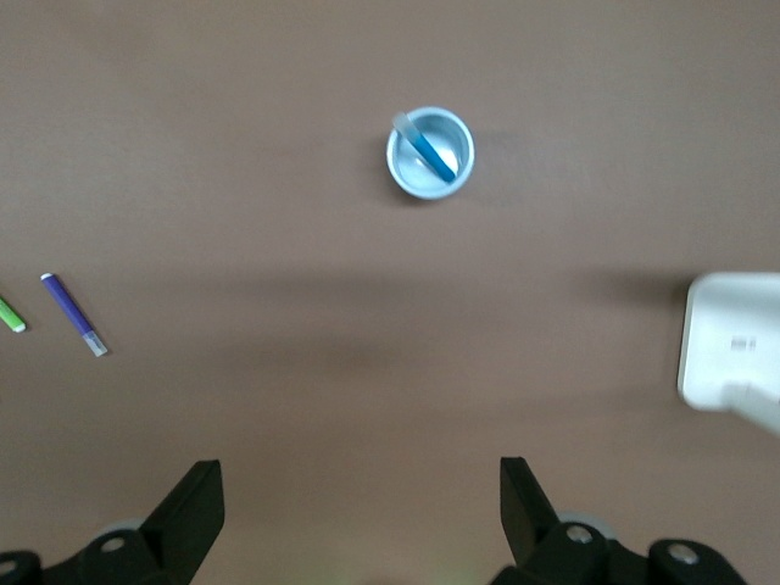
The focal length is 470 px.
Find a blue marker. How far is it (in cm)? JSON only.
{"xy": [53, 283], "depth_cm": 63.3}
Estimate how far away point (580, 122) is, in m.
0.558
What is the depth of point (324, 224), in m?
0.603
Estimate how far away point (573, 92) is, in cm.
55.3
